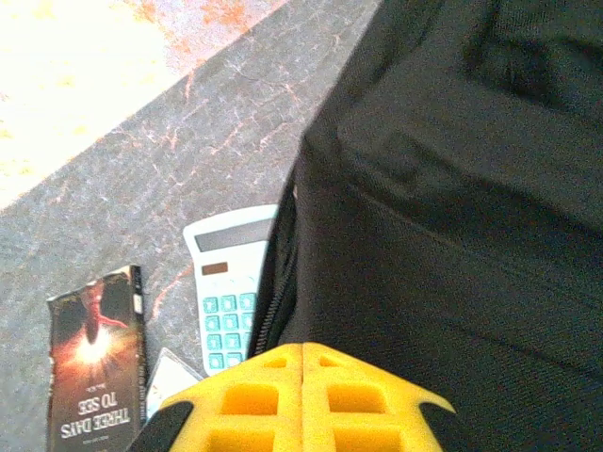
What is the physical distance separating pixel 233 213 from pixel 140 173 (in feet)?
0.708

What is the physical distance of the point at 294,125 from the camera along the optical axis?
0.369m

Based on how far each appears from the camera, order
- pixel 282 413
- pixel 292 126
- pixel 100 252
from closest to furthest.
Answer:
pixel 282 413
pixel 292 126
pixel 100 252

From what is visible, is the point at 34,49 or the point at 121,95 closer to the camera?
the point at 34,49

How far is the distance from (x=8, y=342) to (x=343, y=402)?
0.664 metres

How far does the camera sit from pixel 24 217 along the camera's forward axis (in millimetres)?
599

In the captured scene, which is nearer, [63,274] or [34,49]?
[34,49]

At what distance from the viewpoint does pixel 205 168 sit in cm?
41.7

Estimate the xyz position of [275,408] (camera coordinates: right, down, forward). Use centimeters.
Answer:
(-0.6, 3.6, 7.1)

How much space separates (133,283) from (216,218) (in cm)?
16.3

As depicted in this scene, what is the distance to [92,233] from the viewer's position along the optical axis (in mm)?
496

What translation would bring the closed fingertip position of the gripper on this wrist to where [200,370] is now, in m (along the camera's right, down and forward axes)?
(-0.104, 0.111, 0.268)

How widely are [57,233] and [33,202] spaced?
0.341ft

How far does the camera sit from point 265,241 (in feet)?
1.047

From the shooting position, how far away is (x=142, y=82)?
0.473 m

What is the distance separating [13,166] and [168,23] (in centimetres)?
36.2

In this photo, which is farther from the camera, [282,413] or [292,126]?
[292,126]

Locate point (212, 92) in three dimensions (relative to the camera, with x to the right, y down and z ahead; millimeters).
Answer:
(-111, -156, 438)

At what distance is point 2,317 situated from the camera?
56.6 centimetres

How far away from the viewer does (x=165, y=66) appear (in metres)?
0.458

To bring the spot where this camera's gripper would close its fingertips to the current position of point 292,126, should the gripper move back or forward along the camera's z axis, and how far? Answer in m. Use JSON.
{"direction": "forward", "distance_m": 0.277}

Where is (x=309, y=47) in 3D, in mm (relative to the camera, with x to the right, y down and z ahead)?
(4, -183, 381)

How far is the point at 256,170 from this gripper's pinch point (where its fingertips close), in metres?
0.305

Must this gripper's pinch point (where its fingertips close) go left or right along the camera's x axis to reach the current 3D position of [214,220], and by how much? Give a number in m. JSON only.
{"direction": "left", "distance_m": 0.083}

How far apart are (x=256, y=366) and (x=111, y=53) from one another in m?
0.471

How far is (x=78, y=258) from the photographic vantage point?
500 millimetres

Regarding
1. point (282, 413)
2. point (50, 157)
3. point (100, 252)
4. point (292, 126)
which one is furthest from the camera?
point (50, 157)
